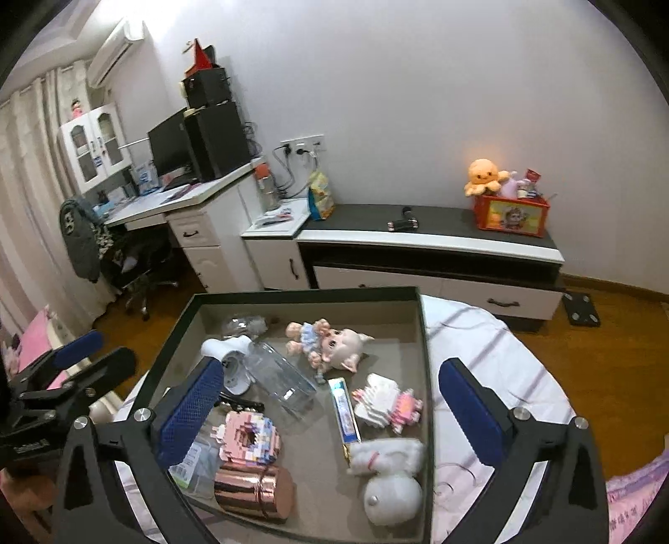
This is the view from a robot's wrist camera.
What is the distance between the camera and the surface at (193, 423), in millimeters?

Relative to the camera, the surface at (193, 423) sits at a depth of 75 mm.

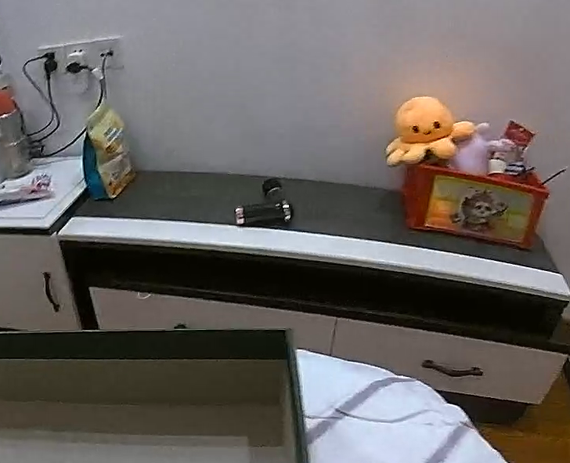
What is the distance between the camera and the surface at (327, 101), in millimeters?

Relative to the camera, the surface at (327, 101) sits at a depth of 1176 mm.

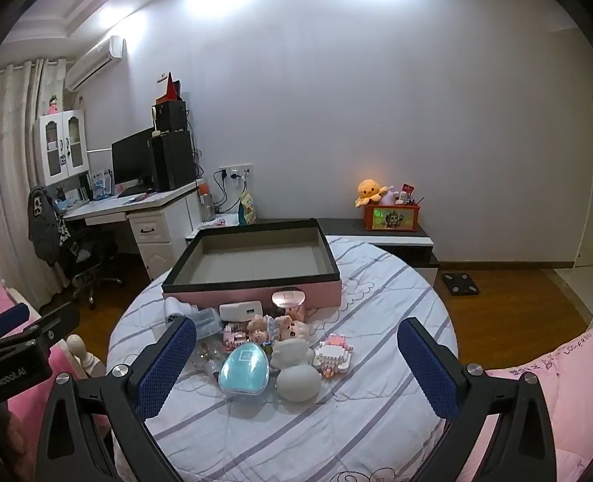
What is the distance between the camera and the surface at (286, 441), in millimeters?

Relative to the camera, the surface at (286, 441) sits at a depth of 167 mm.

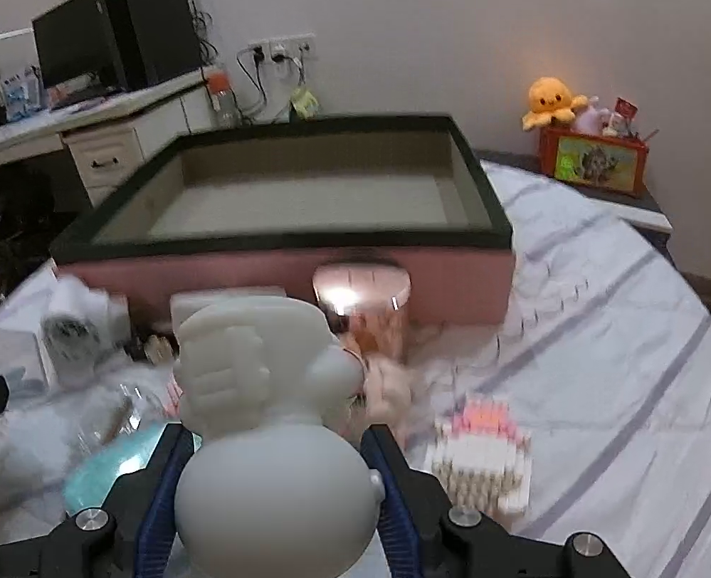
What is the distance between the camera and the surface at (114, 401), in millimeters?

Relative to the camera, the surface at (114, 401) sits at a depth of 195 mm.

